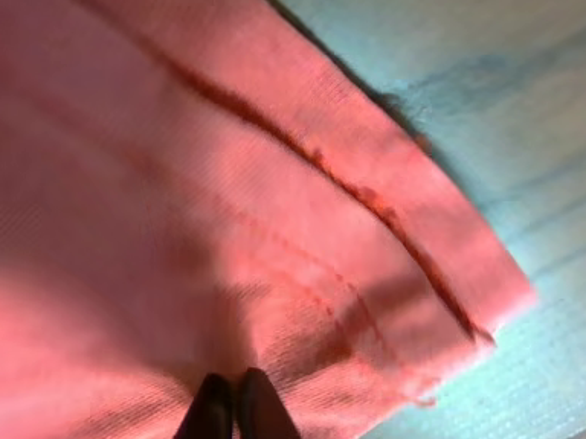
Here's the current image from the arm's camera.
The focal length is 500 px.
The actual distance between the shirt at (54, 186) and the surface at (425, 5) is close to 0.06 m.
The camera is separated from the shirt at (54, 186) by 0.07 m.
The surface at (244, 221) sits 0.08 m from the camera.
